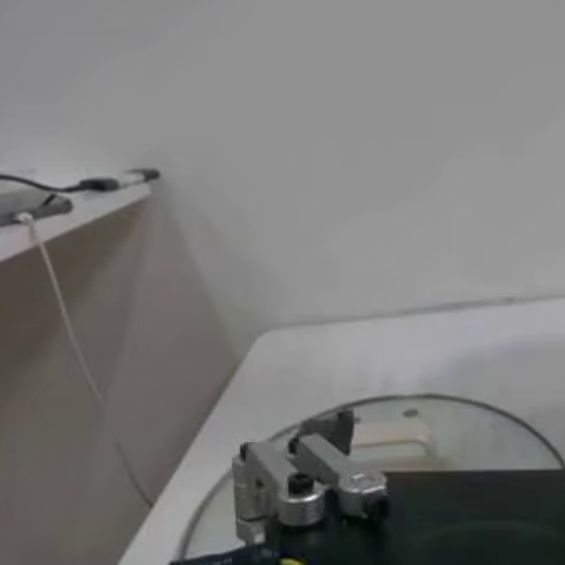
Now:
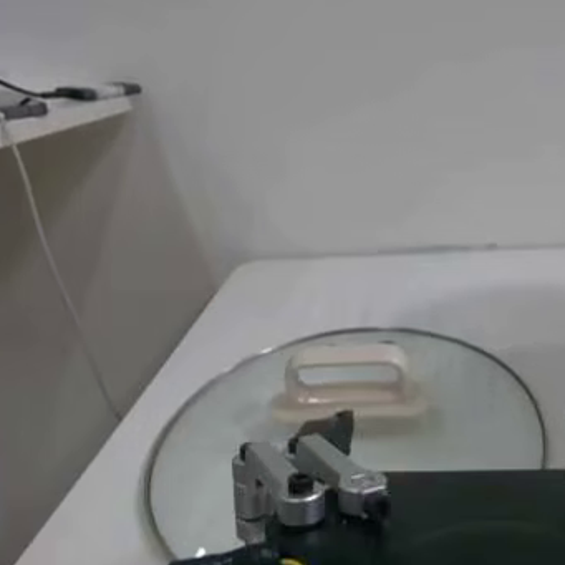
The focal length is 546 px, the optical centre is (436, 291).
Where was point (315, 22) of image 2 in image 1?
[322, 99]
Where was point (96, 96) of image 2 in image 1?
[118, 186]
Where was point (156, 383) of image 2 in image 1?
[184, 467]
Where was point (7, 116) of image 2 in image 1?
[35, 217]
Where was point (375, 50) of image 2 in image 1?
[381, 121]
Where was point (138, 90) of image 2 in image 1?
[156, 175]
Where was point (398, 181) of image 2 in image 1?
[411, 243]
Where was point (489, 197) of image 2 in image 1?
[502, 252]
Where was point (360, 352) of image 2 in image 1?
[385, 430]
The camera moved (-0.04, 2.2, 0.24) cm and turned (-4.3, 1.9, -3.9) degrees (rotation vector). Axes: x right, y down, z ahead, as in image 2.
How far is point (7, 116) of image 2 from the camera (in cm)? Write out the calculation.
Same point in image 1: (35, 217)
Lens distortion: too large to triangulate
Depth ≈ 45.0 cm
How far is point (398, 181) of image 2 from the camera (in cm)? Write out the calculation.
Same point in image 1: (411, 243)
Lens distortion: small
Without the rotation = (411, 243) rotated by (4.3, -1.9, 3.9) degrees = (397, 199)
Shift in y = 199 - 181 = 18 px
Pixels from centre = 199 - 291 = -92 px
Depth = (focal length · move down - pixels from centre · move ahead) / shift = (546 · 2.2 - (-92) · 0.24) / 18 = (1201.2 - (-22.08)) / 18 = 1223.28 / 18 = 68.0 cm
